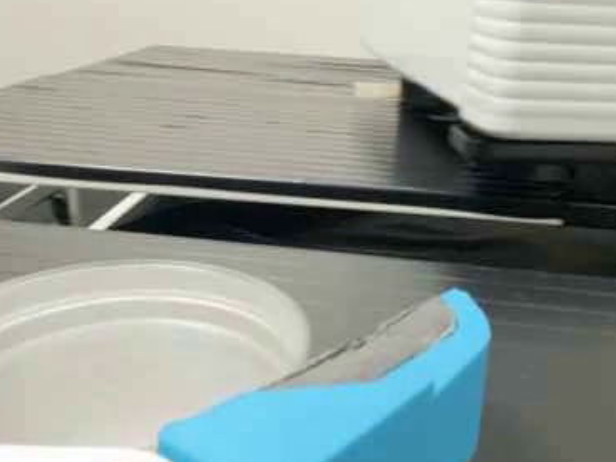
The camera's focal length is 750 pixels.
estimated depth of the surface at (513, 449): 17.1 cm
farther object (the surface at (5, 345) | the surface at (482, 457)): the surface at (5, 345)
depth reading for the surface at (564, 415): 18.4 cm
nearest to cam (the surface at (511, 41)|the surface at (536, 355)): the surface at (536, 355)
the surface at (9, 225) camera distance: 30.1 cm
